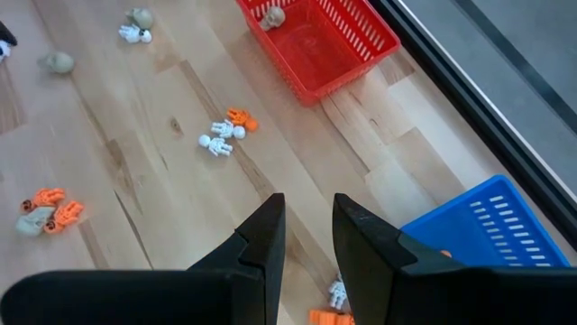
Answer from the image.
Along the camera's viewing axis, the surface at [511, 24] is 143.1 cm out.
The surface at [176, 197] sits 29.3 cm from the camera.
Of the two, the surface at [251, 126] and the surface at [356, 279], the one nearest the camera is the surface at [356, 279].
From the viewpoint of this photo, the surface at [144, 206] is 28.9 cm away.
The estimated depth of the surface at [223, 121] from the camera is 31.7 cm.
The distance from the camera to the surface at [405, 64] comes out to 34.4 cm.
